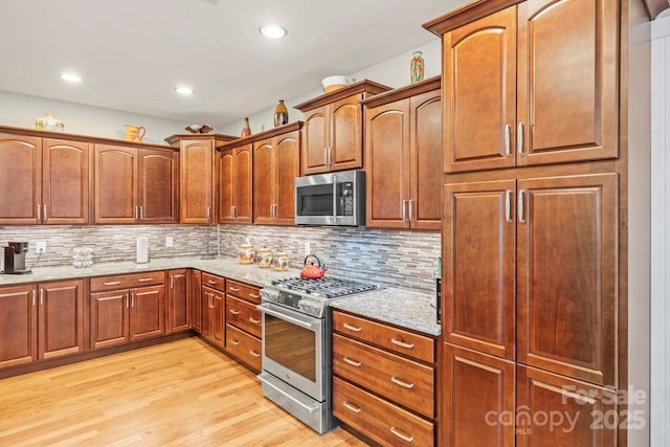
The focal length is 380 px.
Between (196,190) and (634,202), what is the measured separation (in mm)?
4288

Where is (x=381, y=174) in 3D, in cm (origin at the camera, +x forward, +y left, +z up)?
(262, -32, 34)

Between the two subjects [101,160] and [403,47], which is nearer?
[403,47]

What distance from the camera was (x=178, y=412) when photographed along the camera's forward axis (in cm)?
274

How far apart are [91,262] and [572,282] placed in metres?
4.51

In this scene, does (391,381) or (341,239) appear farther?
(341,239)

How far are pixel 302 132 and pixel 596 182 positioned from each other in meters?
2.47

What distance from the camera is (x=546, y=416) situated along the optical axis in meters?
1.54

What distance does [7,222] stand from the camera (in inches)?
143

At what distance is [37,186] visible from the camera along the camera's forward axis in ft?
12.3

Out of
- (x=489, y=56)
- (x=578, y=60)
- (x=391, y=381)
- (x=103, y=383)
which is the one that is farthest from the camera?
(x=103, y=383)

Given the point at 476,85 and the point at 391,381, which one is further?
the point at 391,381

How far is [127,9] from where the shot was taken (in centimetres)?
230

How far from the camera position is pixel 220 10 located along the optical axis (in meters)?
2.32

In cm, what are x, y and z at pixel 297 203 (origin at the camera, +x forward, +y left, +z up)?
(325, 32, 17)

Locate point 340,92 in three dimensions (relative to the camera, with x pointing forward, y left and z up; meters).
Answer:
(2.87, -0.04, 1.00)

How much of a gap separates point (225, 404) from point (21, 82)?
11.4 ft

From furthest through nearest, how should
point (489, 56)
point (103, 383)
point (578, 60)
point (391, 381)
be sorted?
point (103, 383)
point (391, 381)
point (489, 56)
point (578, 60)

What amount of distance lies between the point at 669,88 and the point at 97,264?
511 cm

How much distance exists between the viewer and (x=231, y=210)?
4387mm

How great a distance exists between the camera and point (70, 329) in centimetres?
361

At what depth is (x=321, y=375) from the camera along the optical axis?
2475mm

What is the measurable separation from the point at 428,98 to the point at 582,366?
1653 millimetres
